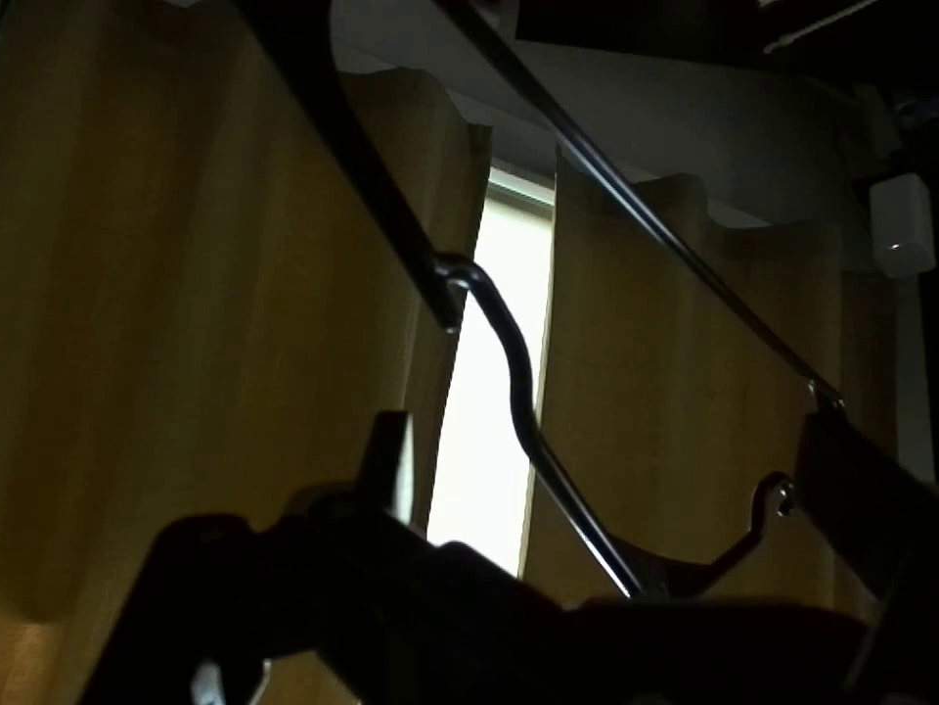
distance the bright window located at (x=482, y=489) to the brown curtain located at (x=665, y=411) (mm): 372
